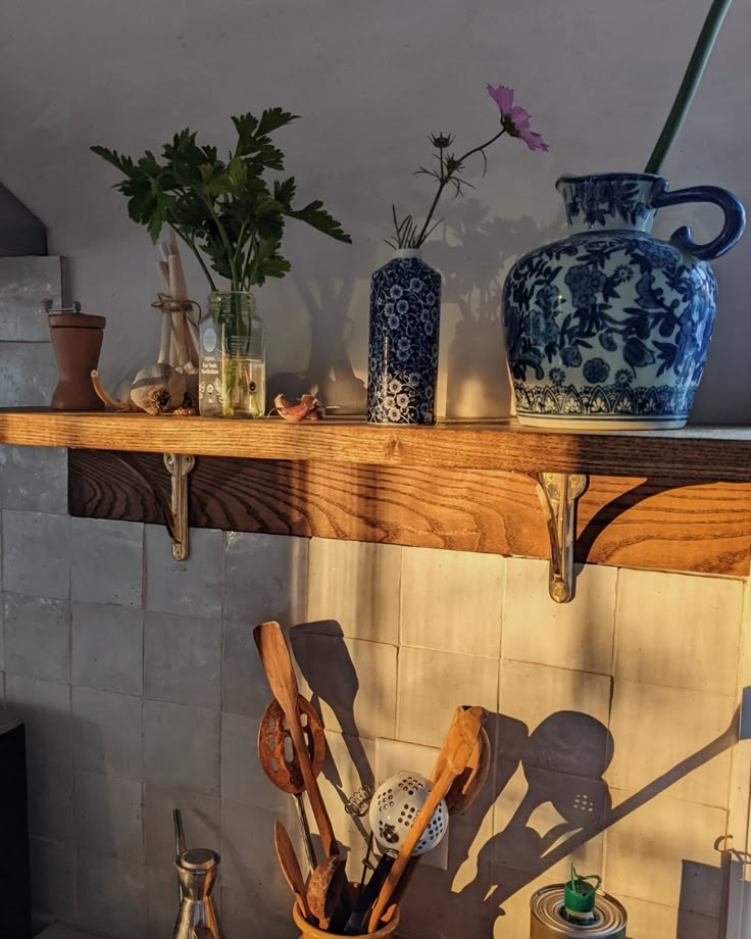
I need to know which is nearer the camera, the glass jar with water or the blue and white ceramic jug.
The closer one is the blue and white ceramic jug.
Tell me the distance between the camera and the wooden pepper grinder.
I'd estimate 4.3 ft.
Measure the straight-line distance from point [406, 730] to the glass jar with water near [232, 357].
Approximately 1.4 ft.
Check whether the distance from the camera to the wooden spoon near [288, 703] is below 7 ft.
Yes.
